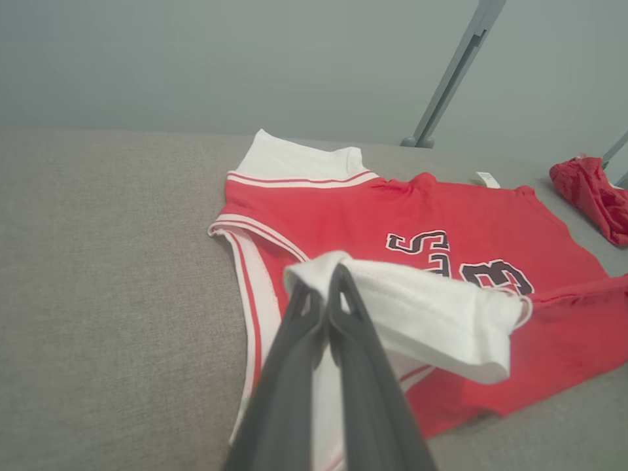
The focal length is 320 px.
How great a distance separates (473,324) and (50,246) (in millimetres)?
244

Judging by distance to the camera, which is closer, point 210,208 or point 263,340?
point 263,340

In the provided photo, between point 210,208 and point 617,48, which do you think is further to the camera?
point 617,48

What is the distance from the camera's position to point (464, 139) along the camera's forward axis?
895 millimetres

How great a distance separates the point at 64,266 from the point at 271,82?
1.745 feet

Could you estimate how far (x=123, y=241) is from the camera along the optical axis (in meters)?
0.218

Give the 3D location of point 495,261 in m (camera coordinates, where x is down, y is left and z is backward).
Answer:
(0.024, -0.171, -0.293)

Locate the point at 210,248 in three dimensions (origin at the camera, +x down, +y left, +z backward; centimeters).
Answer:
(1.0, 7.3, -23.0)

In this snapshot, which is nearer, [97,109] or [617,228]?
[617,228]

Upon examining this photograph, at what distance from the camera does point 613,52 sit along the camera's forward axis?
0.815 m

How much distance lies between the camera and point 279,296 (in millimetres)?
209

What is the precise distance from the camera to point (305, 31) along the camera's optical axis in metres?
0.577

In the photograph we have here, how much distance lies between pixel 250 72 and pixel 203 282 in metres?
0.510

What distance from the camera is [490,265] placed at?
0.288 metres

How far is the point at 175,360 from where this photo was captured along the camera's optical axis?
17.2 centimetres

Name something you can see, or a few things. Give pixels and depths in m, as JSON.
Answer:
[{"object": "red cloth", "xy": [606, 199], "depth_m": 0.432}, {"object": "garment", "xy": [436, 209], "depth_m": 0.326}]

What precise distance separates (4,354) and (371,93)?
2.351ft

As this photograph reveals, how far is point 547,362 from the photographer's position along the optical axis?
0.756ft
